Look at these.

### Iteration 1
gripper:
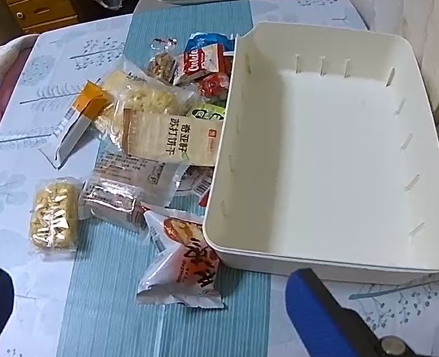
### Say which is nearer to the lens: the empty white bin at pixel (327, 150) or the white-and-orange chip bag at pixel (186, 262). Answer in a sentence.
In the depth comparison of the empty white bin at pixel (327, 150) and the white-and-orange chip bag at pixel (186, 262), the closer one is the white-and-orange chip bag.

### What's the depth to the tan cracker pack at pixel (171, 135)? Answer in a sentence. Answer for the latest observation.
From where the picture was taken, the tan cracker pack at pixel (171, 135) is about 16.3 inches away.


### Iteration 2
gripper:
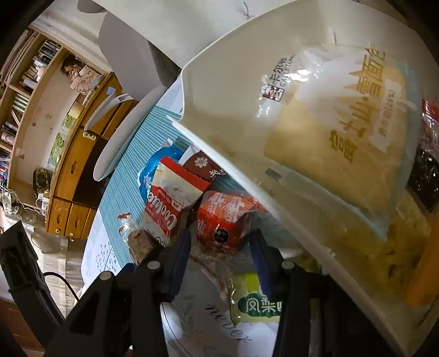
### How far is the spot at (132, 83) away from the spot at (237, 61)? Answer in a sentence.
Measured point to point, the spot at (132, 83) and the spot at (237, 61) are 23.1 inches apart.

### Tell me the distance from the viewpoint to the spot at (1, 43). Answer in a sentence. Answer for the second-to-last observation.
The estimated depth of the spot at (1, 43) from the camera is 54.7 inches.

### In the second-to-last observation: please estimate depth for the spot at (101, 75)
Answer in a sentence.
The estimated depth of the spot at (101, 75) from the camera is 21.4 inches.

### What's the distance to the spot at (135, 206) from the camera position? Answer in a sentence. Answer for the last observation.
Seen from the camera, the spot at (135, 206) lies at a depth of 8.4 inches.

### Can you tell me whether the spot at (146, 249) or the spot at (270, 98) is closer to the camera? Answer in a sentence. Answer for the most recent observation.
Of the two, the spot at (146, 249) and the spot at (270, 98), the one nearest the camera is the spot at (270, 98).

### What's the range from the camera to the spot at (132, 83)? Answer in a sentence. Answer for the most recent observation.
The image puts the spot at (132, 83) at a depth of 18.8 inches.

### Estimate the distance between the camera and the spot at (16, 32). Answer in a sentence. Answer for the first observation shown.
Measured from the camera, the spot at (16, 32) is 57.8 inches away.

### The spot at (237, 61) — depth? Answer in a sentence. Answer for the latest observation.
Along the camera's viewing axis, the spot at (237, 61) is 4.1 inches out.

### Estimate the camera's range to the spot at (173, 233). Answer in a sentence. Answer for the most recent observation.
The z-distance from the camera to the spot at (173, 233) is 5.6 inches.

